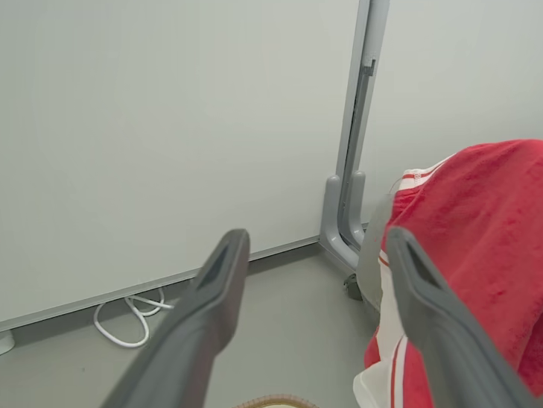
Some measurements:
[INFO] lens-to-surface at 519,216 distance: 18.3 centimeters.
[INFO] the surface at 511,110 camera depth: 100.6 centimeters.
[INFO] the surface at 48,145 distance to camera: 56.9 centimeters.
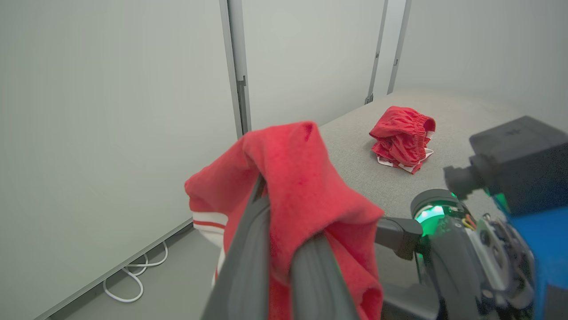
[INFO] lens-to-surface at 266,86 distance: 80.8 centimeters.
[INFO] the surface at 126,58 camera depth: 46.4 centimeters.
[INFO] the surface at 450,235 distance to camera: 12.9 centimeters.
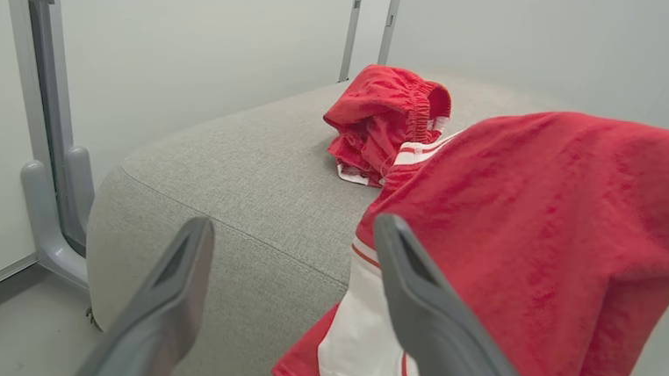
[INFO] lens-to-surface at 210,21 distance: 87.3 centimeters.
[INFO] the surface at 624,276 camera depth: 18.0 centimeters.
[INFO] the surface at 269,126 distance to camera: 56.3 centimeters.
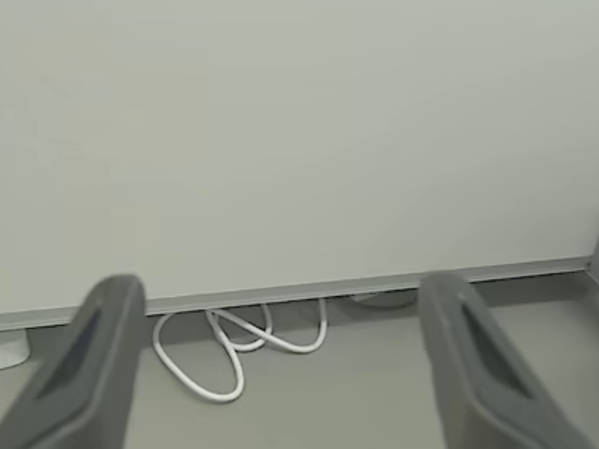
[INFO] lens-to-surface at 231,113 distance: 65.9 centimeters.
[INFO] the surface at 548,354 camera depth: 82.9 centimeters.
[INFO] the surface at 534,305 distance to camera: 90.7 centimeters.
